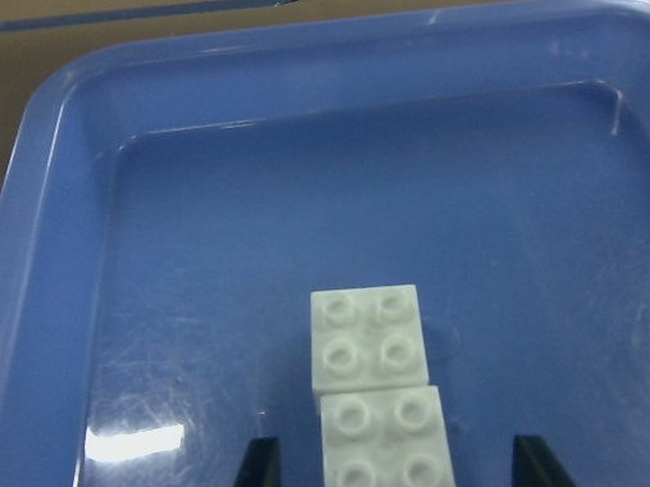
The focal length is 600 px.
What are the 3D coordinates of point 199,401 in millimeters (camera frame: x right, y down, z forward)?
(-38, 48, 182)

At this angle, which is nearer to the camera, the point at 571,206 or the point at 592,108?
the point at 571,206

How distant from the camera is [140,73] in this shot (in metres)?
0.24

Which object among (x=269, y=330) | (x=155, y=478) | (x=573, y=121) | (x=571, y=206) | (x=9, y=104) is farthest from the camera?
(x=9, y=104)

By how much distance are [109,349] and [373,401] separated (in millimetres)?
91

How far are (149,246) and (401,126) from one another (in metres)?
0.11

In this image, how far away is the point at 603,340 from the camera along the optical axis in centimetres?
18.5

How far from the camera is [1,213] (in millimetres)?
192

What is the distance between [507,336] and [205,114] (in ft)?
0.50

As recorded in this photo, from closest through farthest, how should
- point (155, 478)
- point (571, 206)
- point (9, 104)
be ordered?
point (155, 478)
point (571, 206)
point (9, 104)

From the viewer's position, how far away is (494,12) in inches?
9.68

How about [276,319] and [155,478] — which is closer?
[155,478]

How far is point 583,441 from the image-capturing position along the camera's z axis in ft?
0.54

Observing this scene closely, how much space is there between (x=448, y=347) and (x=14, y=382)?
0.12 metres

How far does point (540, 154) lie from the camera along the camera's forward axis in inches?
9.32

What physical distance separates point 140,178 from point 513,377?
159 millimetres

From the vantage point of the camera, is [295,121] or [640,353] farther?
[295,121]

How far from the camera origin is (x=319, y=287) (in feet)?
0.67

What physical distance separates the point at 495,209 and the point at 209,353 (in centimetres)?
11.5

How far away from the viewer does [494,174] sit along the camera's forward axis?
0.759 ft

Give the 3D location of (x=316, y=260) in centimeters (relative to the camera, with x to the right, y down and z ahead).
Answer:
(-0.3, 0.6, 21.1)

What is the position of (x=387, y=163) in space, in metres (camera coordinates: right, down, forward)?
(0.025, -0.032, 0.239)

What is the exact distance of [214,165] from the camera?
0.24 m
